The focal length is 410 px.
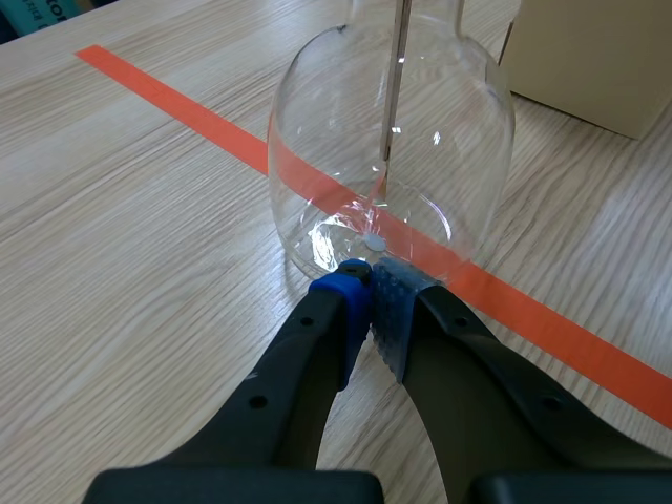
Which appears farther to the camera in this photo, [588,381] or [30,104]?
[30,104]

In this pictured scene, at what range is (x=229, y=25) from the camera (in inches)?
13.44

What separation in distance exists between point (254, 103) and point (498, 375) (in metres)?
0.250

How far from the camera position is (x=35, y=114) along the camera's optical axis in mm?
271

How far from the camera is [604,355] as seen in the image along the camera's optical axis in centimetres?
16.4

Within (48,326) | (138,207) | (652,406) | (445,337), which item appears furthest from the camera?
(138,207)

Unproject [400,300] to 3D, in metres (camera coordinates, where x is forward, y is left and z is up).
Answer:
(0.108, -0.016, -0.010)

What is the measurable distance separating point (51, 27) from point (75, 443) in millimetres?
362

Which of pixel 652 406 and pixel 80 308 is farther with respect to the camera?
pixel 80 308

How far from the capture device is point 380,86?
12.6 cm

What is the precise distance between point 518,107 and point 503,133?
0.471 feet

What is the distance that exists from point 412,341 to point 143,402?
4.40 inches

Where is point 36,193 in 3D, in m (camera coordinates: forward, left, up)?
(0.227, 0.168, 0.037)

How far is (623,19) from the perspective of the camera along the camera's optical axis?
21.2cm

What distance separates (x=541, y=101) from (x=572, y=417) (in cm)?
25.5

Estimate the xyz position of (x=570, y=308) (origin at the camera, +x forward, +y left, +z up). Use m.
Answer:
(0.178, -0.100, -0.020)

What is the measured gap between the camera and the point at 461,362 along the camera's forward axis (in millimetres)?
84

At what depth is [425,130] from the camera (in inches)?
5.35

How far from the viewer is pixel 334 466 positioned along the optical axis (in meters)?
0.143

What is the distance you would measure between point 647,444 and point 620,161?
0.522 ft

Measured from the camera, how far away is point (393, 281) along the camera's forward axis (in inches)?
4.40

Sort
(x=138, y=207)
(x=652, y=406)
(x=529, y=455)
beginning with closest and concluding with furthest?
(x=529, y=455) < (x=652, y=406) < (x=138, y=207)

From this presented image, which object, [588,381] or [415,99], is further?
[588,381]
